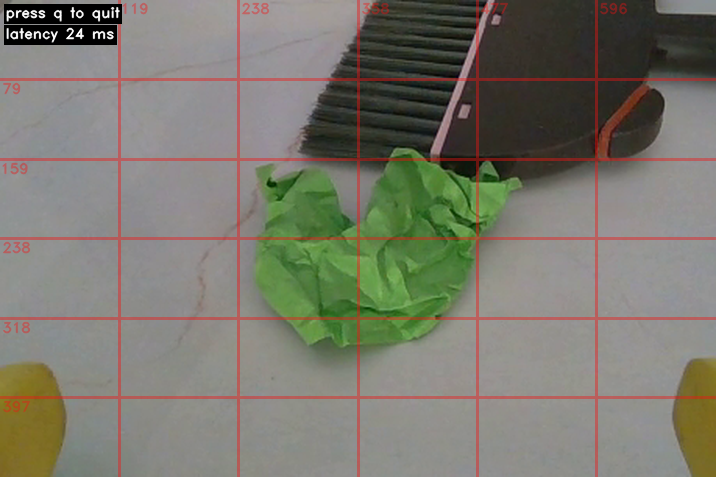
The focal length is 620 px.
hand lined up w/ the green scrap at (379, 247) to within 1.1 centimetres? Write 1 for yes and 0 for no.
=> 0
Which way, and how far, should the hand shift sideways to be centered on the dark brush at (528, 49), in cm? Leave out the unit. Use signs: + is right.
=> 6.1
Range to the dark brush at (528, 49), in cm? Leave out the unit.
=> 22.6
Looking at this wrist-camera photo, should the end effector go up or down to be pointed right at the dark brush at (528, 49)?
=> up
